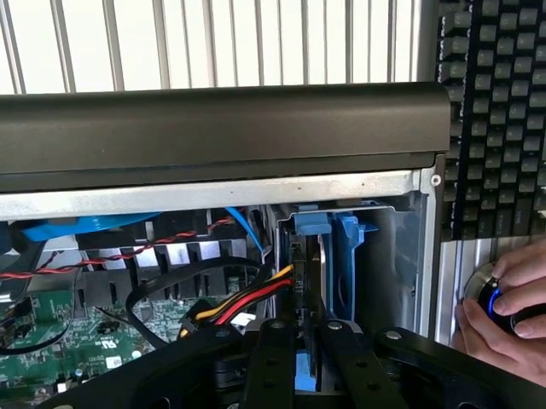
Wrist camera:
Along the viewing direction, how far away is the spot at (31, 157)? Round it.
=> 13 cm.
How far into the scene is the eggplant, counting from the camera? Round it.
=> I don't see the eggplant anywhere in the frame.
Need depth of the black keyboard from the camera. Round it.
=> Roughly 29 cm.
